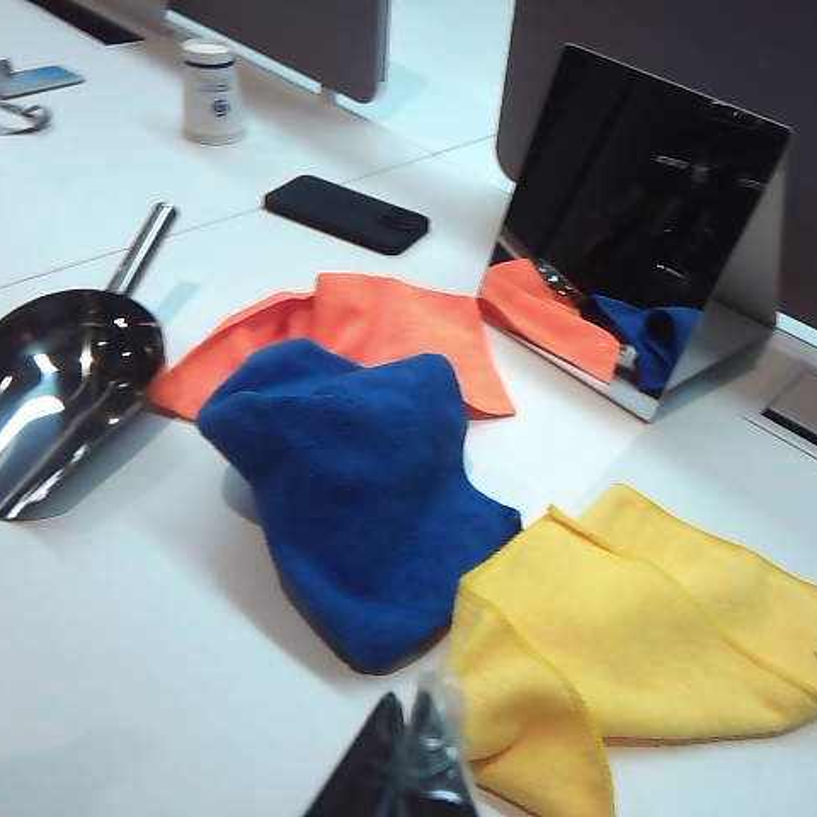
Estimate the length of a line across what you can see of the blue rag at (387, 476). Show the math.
Real size ≈ 14.1 cm
Endpoints: (268, 539), (464, 436)
Apparent size = √((464 − 268)² + (539 − 436)²) = 221 px
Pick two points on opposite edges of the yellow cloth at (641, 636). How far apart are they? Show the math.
Real size ≈ 14.7 cm
Endpoints: (583, 514), (690, 739)
Apparent size = √((690 − 583)² + (739 − 514)²) = 249 px
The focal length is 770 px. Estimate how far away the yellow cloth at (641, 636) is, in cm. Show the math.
Depth = focal length × real size / apparent size = 770 × 14.7 / 249 = 45.5 cm
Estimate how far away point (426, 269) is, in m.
0.747
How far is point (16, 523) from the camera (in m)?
0.464
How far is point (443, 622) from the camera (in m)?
0.435
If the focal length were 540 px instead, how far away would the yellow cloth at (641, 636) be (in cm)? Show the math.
Depth = focal length × real size / apparent size = 540 × 14.7 / 249 = 31.9 cm
